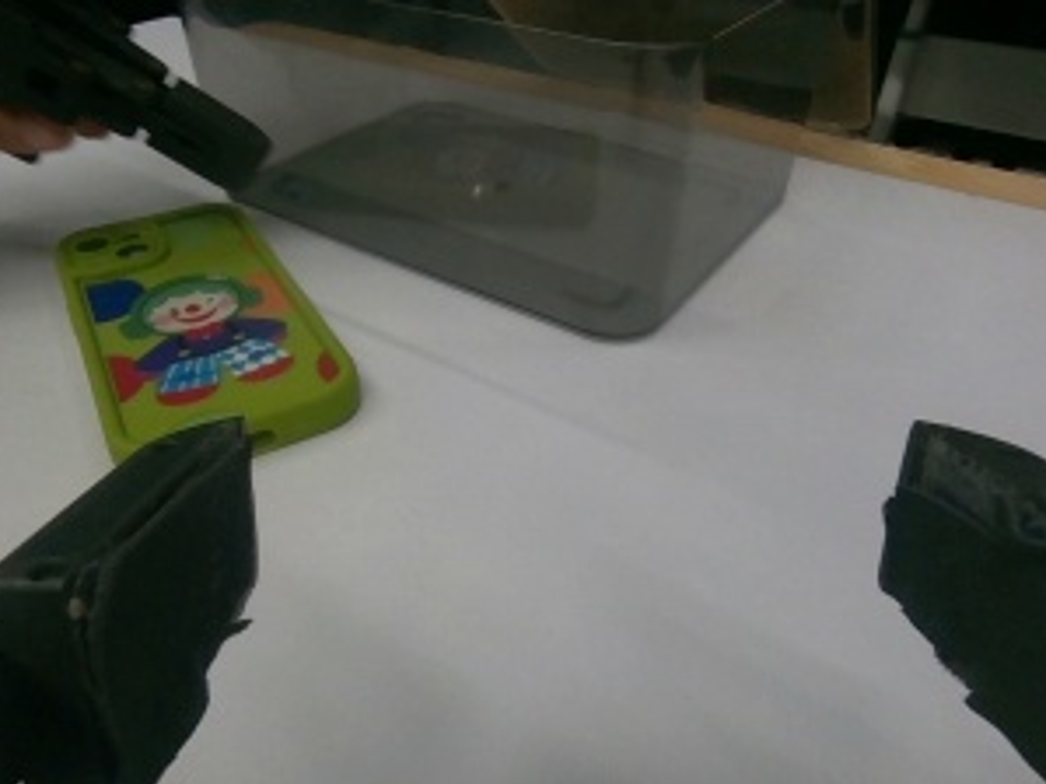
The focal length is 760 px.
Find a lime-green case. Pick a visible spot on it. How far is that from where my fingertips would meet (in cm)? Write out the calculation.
Where the fingertips would meet: pixel (552, 463), depth ≈ 11.2 cm
Lime-green case: pixel (208, 341), depth ≈ 25.4 cm
Forward = object depth − fingertip depth = 25.4 − 11.2 = 14.2 cm
Right of the fingertips ≈ -10.4 cm
Down from the fingertips ≈ -3.2 cm
Total distance = √(forward² + right² + down²) = √(14.2² + (-10.4)² + (-3.2)²) = 17.9 cm
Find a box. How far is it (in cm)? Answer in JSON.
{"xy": [502, 152], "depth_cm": 24.8}
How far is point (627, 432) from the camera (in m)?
0.235
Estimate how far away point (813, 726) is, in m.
0.163
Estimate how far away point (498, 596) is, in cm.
19.0
